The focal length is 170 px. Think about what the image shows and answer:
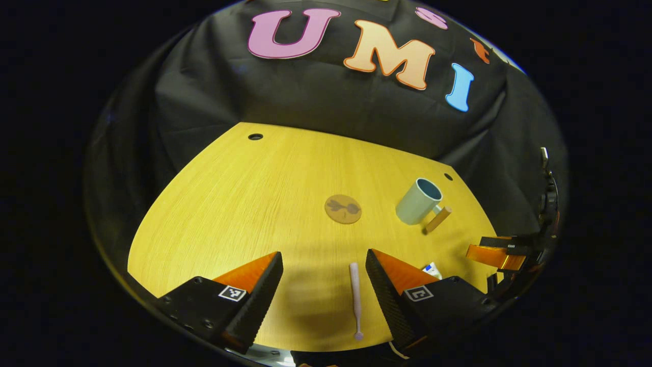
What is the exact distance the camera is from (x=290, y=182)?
37.5 centimetres

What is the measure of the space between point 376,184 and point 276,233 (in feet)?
0.980

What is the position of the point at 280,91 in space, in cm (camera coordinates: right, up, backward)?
(-18.4, 44.0, -52.5)

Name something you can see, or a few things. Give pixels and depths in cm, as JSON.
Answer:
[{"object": "cup", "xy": [418, 200], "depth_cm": 29.7}, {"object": "yellow desktop", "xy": [265, 204], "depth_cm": 31.1}, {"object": "coaster", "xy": [343, 208], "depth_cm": 33.9}, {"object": "pale pink toothbrush", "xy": [355, 298], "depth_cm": 19.4}]

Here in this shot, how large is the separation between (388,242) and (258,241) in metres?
0.247

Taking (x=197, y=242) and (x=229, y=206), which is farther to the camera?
(x=229, y=206)

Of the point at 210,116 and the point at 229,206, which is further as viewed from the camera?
the point at 210,116

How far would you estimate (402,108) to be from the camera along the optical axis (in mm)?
536

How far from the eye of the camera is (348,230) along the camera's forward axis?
303 mm

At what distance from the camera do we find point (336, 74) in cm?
47.2

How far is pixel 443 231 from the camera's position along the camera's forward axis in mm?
334

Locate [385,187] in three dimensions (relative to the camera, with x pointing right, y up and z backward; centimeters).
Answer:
(16.5, 0.4, -43.6)

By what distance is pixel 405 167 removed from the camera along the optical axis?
556 mm

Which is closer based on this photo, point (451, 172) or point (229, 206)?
point (229, 206)

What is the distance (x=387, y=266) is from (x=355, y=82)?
66.0 centimetres

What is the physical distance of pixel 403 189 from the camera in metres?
0.444

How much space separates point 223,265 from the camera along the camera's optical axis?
0.195m

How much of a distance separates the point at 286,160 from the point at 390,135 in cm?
47.4
